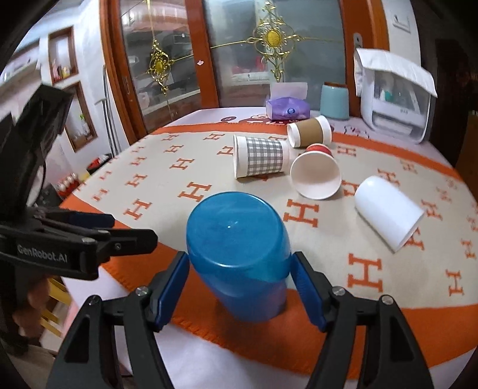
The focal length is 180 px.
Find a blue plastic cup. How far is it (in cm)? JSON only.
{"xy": [239, 254], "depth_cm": 9.0}
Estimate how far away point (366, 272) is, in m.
0.152
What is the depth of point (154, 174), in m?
0.361
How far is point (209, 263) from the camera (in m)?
0.089
